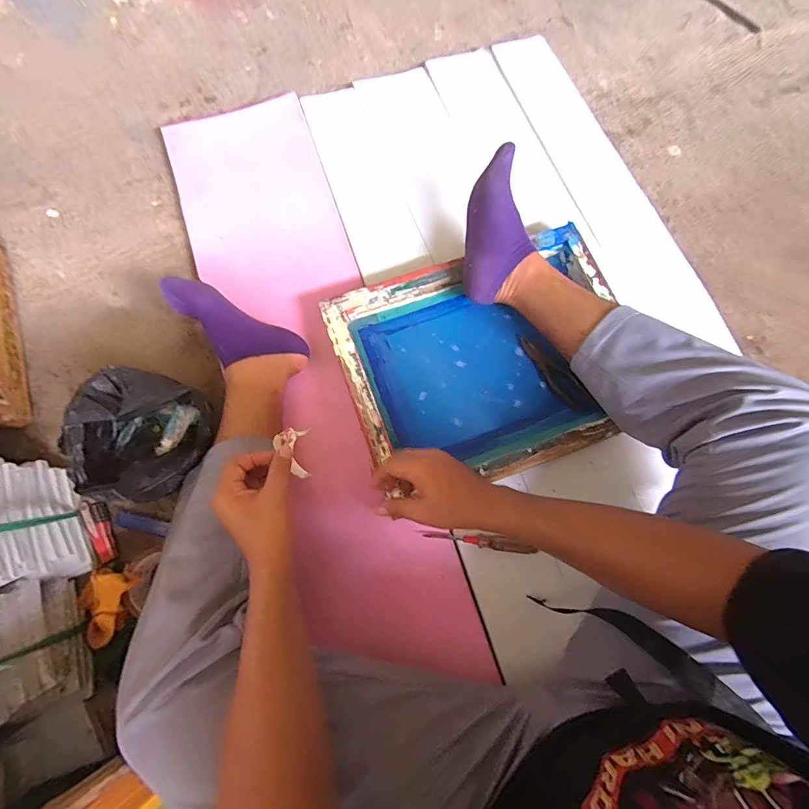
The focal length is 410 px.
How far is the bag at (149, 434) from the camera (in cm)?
58.0
